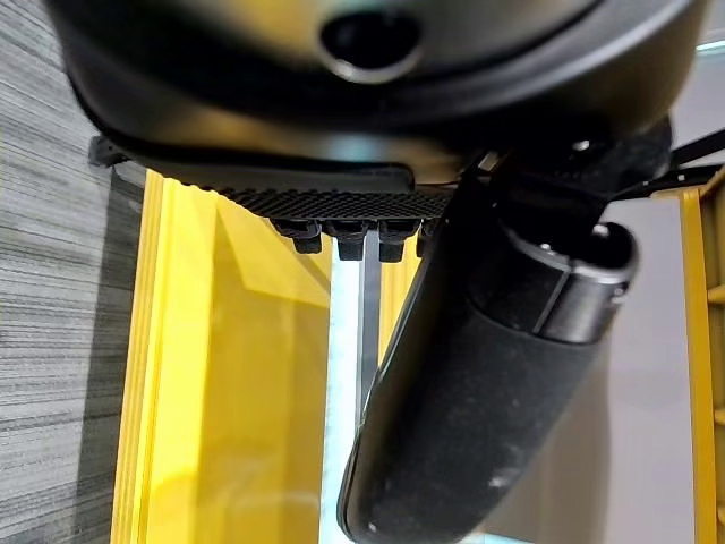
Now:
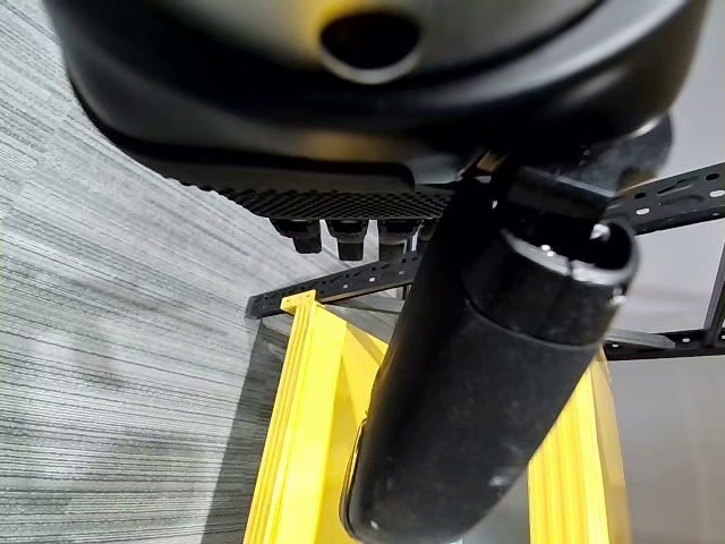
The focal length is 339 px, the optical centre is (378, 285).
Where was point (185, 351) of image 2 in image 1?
[13, 204]
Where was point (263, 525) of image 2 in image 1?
[141, 372]
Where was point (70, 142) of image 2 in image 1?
out of view
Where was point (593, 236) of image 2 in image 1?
on the gripper
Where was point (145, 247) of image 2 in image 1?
out of view
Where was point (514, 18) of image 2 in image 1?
on the gripper
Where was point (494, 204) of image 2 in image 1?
on the gripper
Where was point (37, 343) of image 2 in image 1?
out of view
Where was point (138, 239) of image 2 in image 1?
out of view
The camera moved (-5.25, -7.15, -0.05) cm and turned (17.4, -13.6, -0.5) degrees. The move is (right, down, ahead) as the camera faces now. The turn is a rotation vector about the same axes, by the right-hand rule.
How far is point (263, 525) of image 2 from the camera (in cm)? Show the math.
Match in image 1: (141, 372)
Lens distortion: small
Without the rotation = (141, 372) rotated by (-17.4, 13.6, 0.5) degrees = (224, 473)
Shift in y = 473 - 525 = -52 px
Pixels from centre = 473 - 285 = 188 px
Depth = (focal length * move down - pixels from centre * move ahead) / shift = (339 * (-7.15) - 188 * (-0.05)) / (-52) = (-2423.85 - (-9.4)) / (-52) = -2414.45 / (-52) = 46.4 cm
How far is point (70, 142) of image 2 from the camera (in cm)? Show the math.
Match in image 1: out of view, so can't triangulate
Depth: about 50.9 cm
